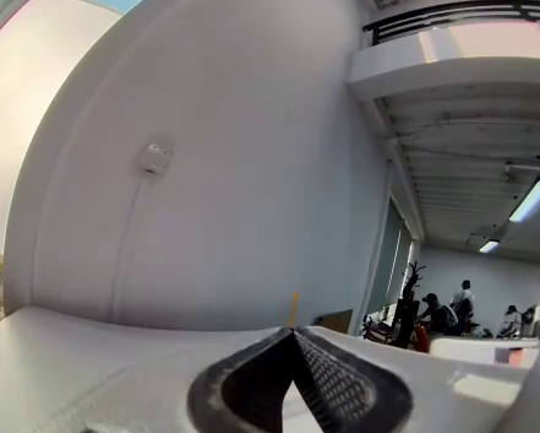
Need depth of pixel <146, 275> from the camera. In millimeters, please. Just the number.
521
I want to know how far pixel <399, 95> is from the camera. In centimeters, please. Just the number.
127.1
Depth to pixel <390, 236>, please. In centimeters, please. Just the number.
261.7
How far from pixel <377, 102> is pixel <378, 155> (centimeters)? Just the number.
52.2
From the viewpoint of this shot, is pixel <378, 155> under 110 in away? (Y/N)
Y
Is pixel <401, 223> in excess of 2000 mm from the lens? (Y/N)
Y
